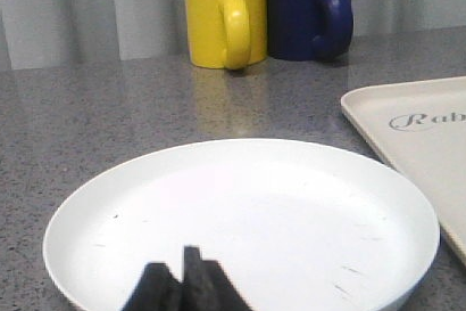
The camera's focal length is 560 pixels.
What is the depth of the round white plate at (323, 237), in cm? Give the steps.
Actual size ~ 17.9 cm
Edge pixels: (52, 216), (430, 265)
Size in the image = sqrt((430 - 52)**2 + (265 - 216)**2) = 381 px
Distance from the camera = focal length * actual size / size in the image = 560 * 17.9 / 381 = 26.3 cm
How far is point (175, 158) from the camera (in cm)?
35.7
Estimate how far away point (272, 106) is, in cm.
47.2
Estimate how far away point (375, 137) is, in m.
0.381
